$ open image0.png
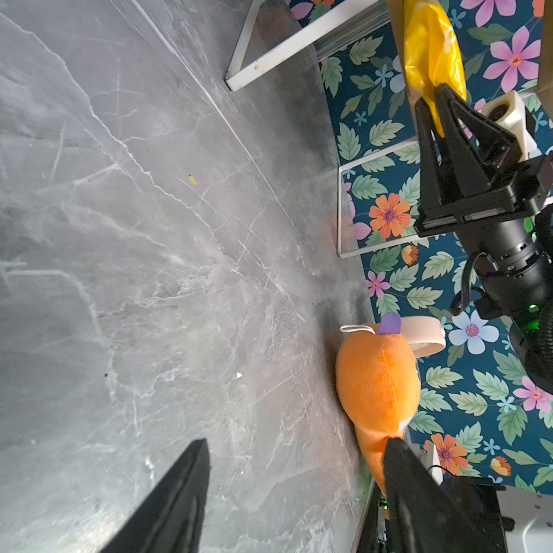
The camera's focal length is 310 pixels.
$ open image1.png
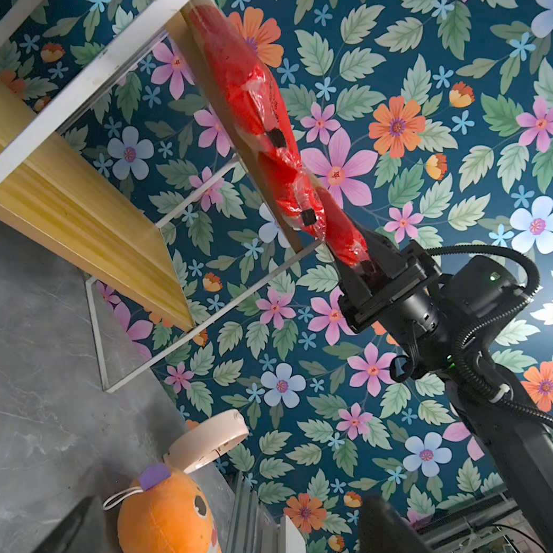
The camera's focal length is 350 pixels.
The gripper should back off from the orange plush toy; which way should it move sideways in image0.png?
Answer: left
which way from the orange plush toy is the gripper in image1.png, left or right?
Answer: right
